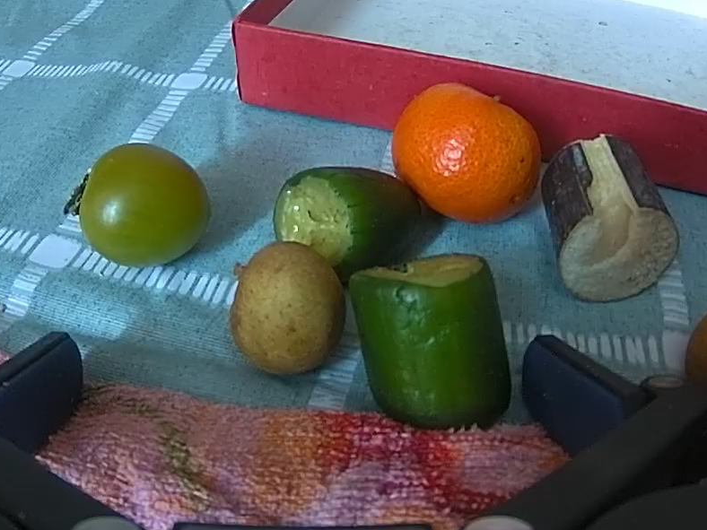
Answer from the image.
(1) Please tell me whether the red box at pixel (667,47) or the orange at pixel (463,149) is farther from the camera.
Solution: the red box
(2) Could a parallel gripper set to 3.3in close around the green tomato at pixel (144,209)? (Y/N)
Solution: Y
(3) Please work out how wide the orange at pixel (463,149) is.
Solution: about 1.7in
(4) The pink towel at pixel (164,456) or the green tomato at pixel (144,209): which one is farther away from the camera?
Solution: the green tomato
